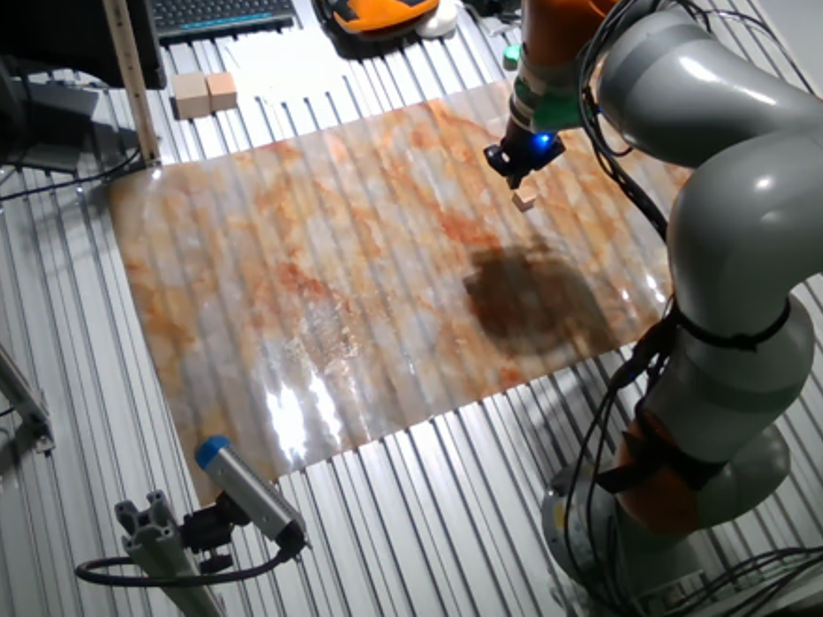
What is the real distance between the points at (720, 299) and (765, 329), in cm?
6.5
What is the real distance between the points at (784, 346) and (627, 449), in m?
0.231
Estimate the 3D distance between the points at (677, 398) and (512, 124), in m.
0.482
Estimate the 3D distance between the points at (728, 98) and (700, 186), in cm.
13.0
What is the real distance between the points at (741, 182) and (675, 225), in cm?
6.8
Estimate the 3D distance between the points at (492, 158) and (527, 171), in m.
0.083
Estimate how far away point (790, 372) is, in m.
0.831
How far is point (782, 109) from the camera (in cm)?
79.7
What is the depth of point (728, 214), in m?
0.719
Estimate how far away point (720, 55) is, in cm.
83.7
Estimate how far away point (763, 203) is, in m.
0.709
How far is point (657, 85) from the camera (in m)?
0.845
